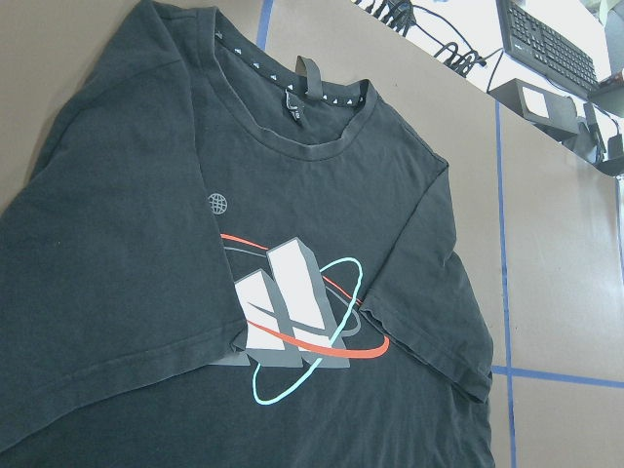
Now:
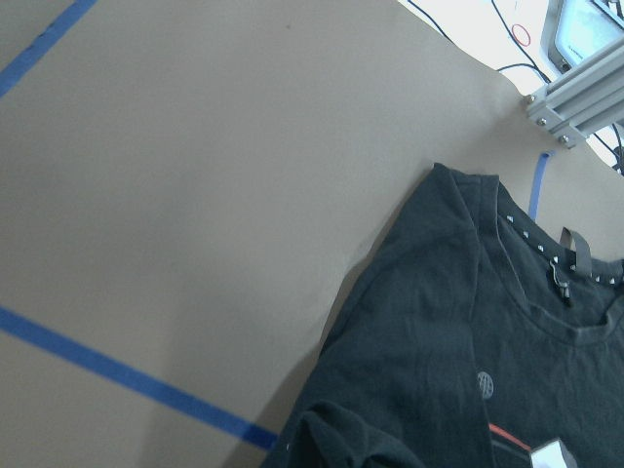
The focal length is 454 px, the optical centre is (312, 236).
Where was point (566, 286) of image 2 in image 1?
[297, 108]
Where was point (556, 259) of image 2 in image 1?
[290, 87]
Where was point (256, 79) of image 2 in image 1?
out of view
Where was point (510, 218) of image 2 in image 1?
[238, 51]
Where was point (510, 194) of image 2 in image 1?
[237, 28]
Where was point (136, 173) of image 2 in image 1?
out of view
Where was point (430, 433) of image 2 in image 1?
[156, 249]
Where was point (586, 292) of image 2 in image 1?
[321, 114]
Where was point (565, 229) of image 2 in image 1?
[299, 57]
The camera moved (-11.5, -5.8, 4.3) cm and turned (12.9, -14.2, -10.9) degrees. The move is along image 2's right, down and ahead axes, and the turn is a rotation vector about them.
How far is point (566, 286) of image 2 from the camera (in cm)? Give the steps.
In image 1: (297, 108)
Lens distortion: small
With the camera's turn undone = (297, 108) rotated by (-12.9, 14.2, 10.9) degrees = (424, 222)
Disparity in x = 424 − 566 = -142 px
Pixels from centre = 424 − 312 = 112 px
Depth = (focal length × move right − pixels from centre × move ahead) ÷ disparity = (454 × (-11.5) − 112 × 4.3) ÷ (-142) = (-5221 − 481.6) ÷ (-142) = -5702.6 ÷ (-142) = 40.2 cm
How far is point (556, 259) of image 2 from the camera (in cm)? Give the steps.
In image 1: (290, 87)
Lens distortion: small
With the camera's turn undone = (290, 87) rotated by (-12.9, 14.2, 10.9) degrees = (421, 201)
Disparity in x = 421 − 556 = -135 px
Pixels from centre = 421 − 312 = 109 px
Depth = (focal length × move right − pixels from centre × move ahead) ÷ disparity = (454 × (-11.5) − 109 × 4.3) ÷ (-135) = (-5221 − 468.7) ÷ (-135) = -5689.7 ÷ (-135) = 42.1 cm
